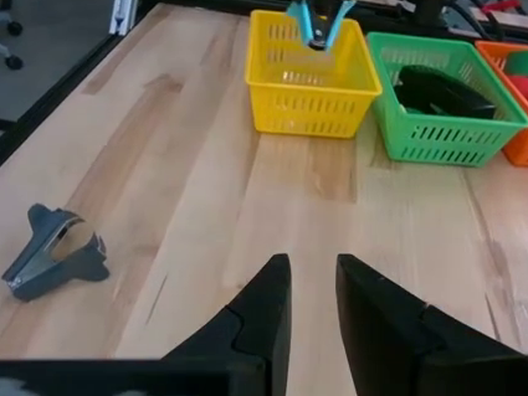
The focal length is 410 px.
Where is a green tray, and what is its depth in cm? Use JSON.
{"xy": [432, 139], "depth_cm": 32.7}
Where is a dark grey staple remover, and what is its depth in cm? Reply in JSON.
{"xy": [44, 270], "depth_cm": 22.6}
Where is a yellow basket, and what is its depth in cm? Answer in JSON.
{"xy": [292, 87], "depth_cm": 32.3}
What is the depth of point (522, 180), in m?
0.355
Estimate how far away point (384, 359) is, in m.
0.074
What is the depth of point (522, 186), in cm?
35.0
